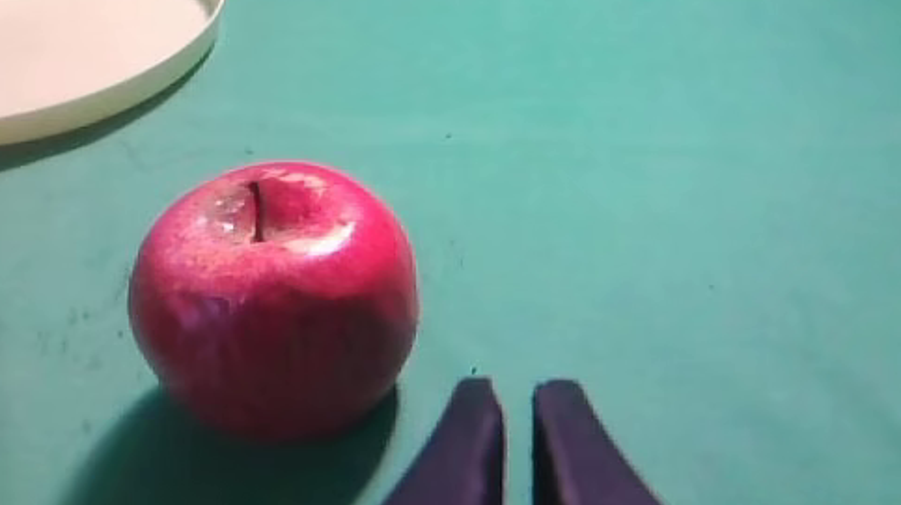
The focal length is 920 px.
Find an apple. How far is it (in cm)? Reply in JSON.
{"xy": [275, 295], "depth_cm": 22.7}
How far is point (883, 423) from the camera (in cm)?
27.8
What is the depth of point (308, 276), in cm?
23.1
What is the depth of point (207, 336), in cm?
22.8
